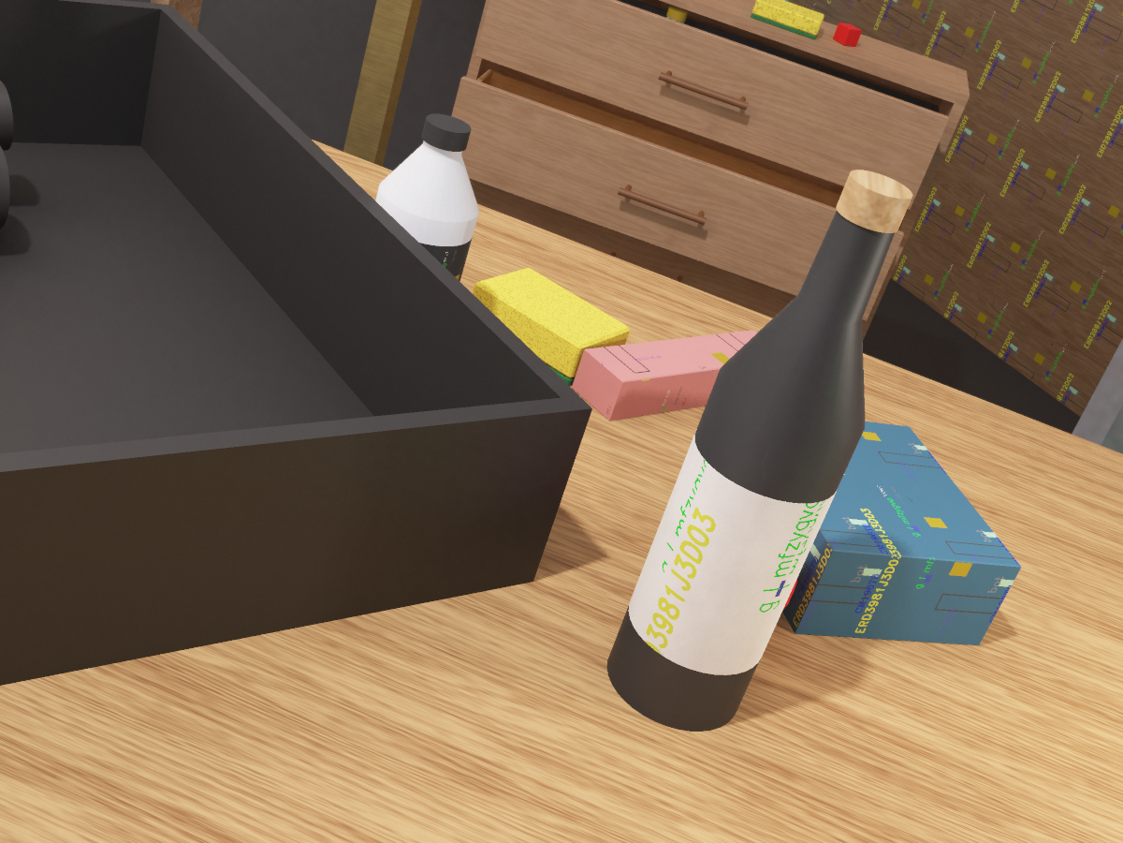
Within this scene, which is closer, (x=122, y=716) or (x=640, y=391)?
(x=122, y=716)

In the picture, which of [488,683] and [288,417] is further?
[288,417]

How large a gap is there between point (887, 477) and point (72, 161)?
0.674m

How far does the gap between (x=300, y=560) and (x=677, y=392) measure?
414mm

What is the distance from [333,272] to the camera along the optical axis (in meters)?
0.972

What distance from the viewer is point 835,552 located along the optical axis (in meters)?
0.845

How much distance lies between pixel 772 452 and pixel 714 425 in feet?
0.111

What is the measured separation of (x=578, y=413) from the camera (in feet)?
2.572

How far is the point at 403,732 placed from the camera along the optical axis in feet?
2.325

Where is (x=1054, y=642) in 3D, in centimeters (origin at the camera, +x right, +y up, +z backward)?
(32.3, -14.4, -95.2)

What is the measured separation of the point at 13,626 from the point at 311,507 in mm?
145

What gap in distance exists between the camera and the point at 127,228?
1.075 meters

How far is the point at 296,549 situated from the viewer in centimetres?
72.0

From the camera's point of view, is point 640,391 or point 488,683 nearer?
point 488,683

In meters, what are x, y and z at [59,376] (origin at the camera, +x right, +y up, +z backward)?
(-0.305, 0.028, -0.883)

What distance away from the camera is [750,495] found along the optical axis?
0.698 meters

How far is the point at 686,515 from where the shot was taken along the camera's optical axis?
28.54 inches
